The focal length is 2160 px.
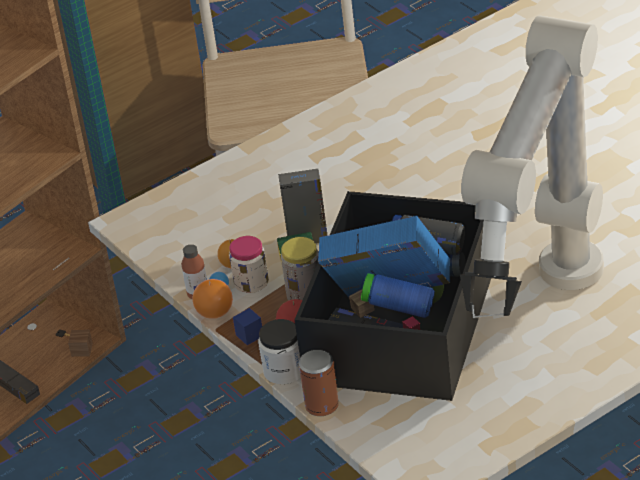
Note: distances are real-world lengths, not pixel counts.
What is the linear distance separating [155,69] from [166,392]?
99.4 centimetres

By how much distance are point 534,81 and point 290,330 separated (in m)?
0.689

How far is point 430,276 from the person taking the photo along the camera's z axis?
4267 millimetres

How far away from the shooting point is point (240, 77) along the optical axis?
229.70 inches

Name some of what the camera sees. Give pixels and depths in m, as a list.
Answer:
- box (384, 255): 4.212 m

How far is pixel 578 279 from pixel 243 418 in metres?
1.367

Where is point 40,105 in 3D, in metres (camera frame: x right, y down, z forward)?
(-0.690, -0.332, 5.345)

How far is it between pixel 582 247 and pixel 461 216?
25.2cm

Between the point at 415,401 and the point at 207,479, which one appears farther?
the point at 207,479

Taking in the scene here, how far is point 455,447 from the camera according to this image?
4.088m

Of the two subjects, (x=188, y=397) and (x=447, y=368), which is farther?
(x=188, y=397)

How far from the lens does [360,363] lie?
4187 mm

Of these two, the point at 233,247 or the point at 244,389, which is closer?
the point at 233,247

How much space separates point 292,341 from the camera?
13.810 ft

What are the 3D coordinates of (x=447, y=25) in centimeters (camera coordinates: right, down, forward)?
(39.7, -66.8, 674.1)

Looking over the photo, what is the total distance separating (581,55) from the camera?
158.51 inches

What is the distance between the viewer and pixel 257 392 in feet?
18.198

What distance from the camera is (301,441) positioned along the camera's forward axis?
5.393m
